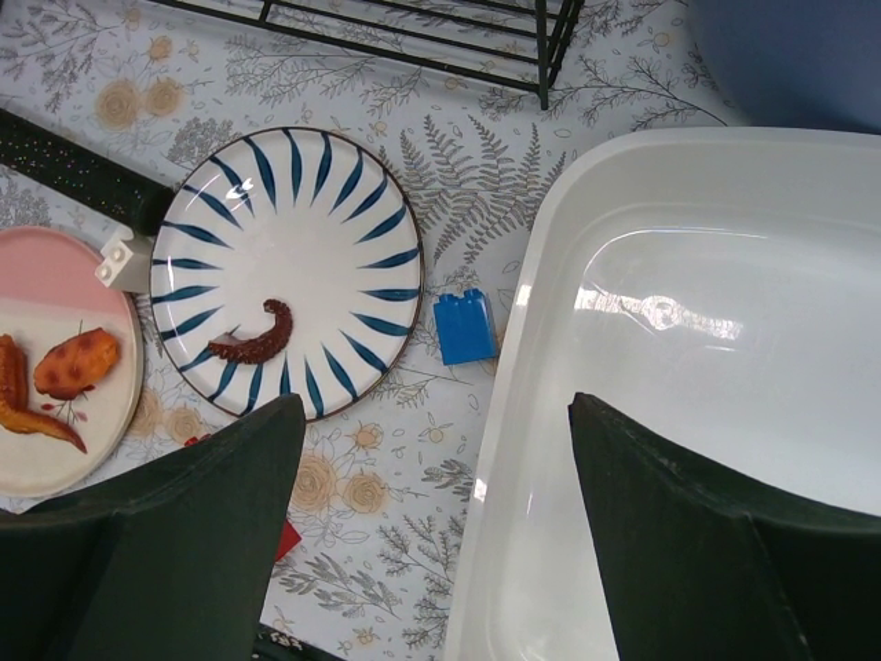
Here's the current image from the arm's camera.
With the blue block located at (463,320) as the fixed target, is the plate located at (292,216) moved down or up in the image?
down
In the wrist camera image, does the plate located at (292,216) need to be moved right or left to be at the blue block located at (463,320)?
right
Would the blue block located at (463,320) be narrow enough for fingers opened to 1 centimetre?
no
